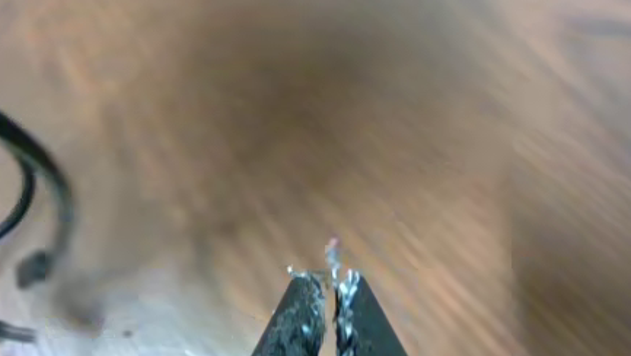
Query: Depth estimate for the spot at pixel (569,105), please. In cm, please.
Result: 24.5 centimeters
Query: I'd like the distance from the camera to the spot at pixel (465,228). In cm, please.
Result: 22.7 centimeters
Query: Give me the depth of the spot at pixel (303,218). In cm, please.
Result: 23.9 centimeters
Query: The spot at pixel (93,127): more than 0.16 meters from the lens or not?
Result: yep
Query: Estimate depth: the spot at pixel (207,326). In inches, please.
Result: 8.8 inches
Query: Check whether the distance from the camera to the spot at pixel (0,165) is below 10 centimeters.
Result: nope
